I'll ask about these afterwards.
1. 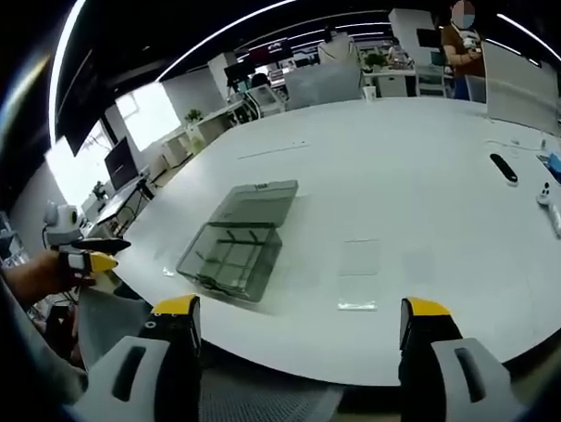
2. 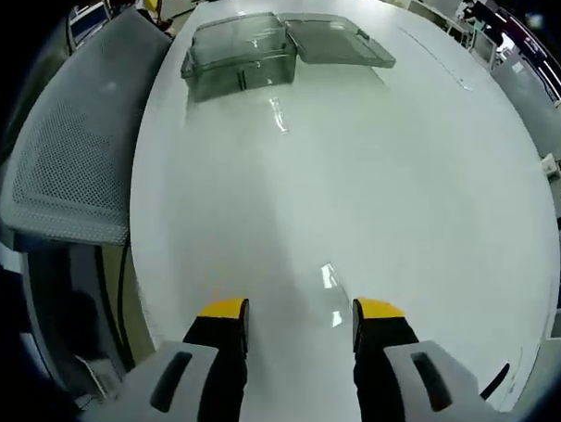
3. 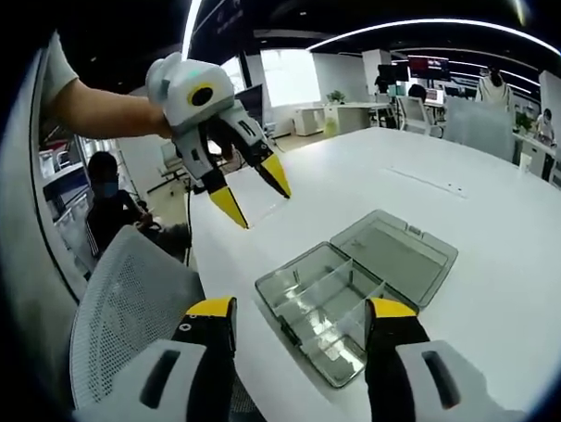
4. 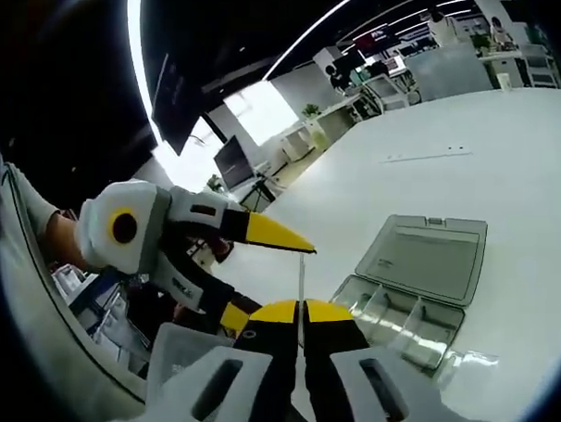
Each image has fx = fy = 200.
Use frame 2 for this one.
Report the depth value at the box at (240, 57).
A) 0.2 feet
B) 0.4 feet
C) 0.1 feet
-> B
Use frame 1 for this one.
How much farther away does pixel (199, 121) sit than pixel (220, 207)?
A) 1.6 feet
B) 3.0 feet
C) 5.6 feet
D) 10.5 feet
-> D
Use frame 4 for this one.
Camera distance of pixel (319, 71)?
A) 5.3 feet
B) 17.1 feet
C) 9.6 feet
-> B
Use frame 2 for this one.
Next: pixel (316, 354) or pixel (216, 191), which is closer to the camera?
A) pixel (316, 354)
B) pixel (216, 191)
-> A
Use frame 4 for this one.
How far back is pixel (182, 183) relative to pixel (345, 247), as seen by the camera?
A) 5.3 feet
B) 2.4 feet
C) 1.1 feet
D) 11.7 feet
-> D
